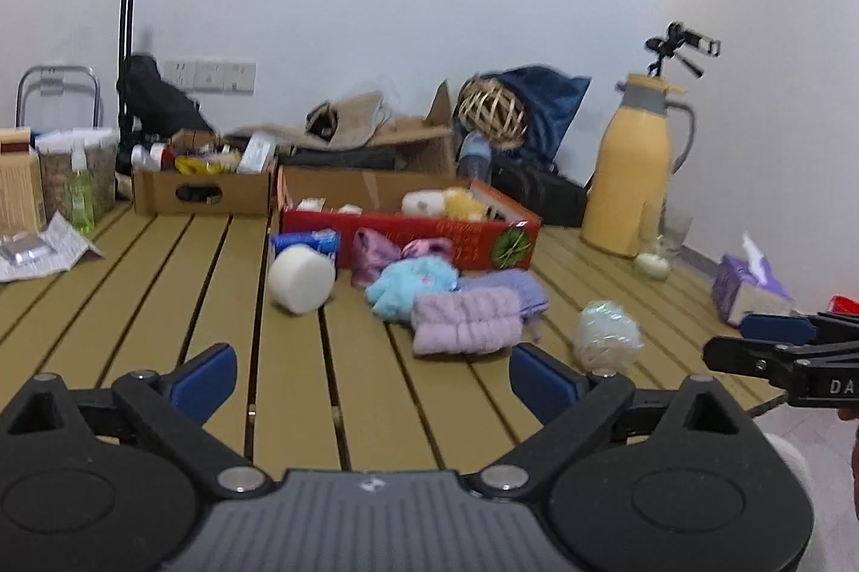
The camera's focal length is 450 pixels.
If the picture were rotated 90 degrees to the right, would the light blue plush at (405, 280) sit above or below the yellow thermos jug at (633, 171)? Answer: Above.
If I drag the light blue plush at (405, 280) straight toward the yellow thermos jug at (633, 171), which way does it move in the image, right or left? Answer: Right.
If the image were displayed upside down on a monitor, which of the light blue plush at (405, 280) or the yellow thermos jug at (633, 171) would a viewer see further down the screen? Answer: The yellow thermos jug.
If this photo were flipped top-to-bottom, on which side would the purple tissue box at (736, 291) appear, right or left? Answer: Right.
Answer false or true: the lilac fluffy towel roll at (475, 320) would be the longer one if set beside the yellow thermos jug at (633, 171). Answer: False.
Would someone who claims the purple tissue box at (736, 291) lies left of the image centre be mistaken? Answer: Yes.
